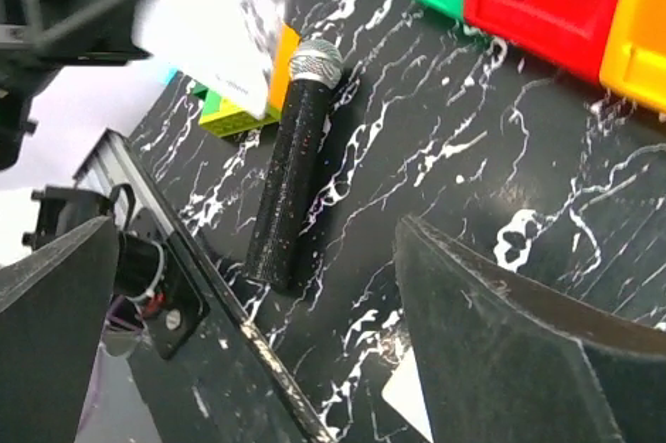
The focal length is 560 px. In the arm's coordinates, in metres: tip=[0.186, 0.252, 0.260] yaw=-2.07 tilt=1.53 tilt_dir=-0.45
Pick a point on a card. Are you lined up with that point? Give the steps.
Card: at (213, 19)
Where the gripper would land if lowered vertically: (571, 400)
Error right in the picture ≈ -0.003 m
Error up in the picture ≈ 0.075 m
Picture right, in the arm's axes = (cos(yaw), sin(yaw)) = (cos(-2.07), sin(-2.07)) = (-0.479, -0.878)
Picture up, in the arm's axes = (-sin(yaw), cos(yaw)) = (0.878, -0.479)
Move = error right × picture right + error up × picture up = -0.003 × (-0.479, -0.878) + 0.075 × (0.878, -0.479) = (0.067, -0.033) m
Target = tip + move = (0.186, 0.252) + (0.067, -0.033) = (0.253, 0.219) m
Length of the move = √(0.067² + (-0.033)²) = 0.075 m
Lined up (within 0.02 m)? 0.075 ≥ 0.02, so no
